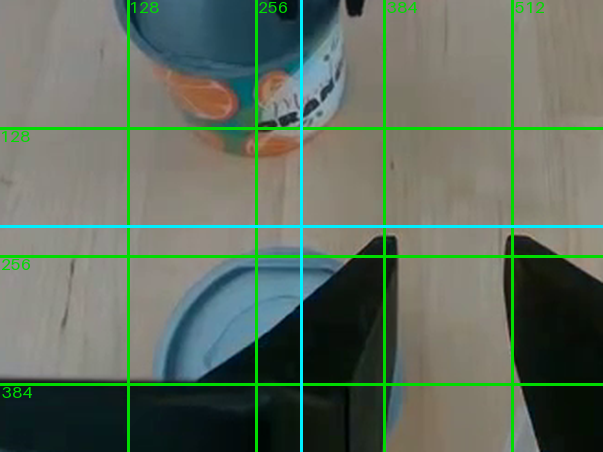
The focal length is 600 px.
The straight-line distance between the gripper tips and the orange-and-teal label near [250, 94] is 8.9 cm.
